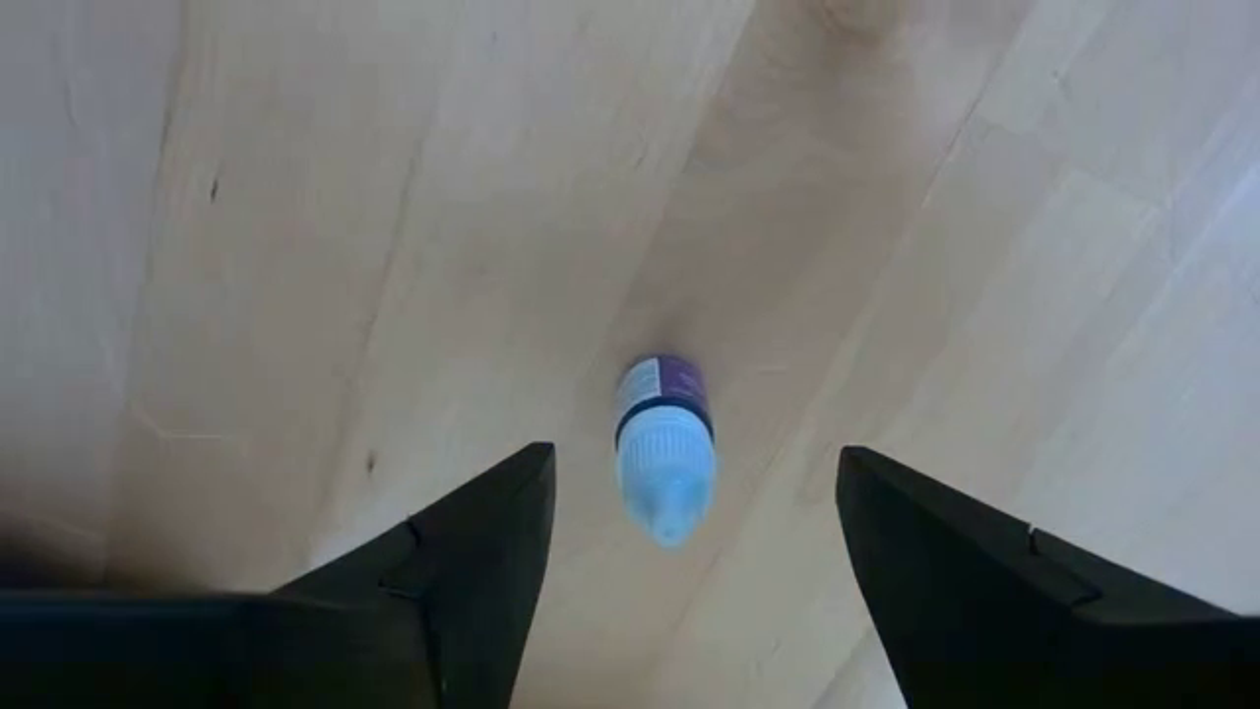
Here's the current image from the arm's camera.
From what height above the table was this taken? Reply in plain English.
It's 129 mm up.
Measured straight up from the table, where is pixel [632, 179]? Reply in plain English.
It's 0 mm up.
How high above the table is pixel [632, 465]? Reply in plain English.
It's 32 mm up.
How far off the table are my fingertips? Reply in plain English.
I'd estimate 34 mm.
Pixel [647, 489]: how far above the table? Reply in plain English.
It's 36 mm up.
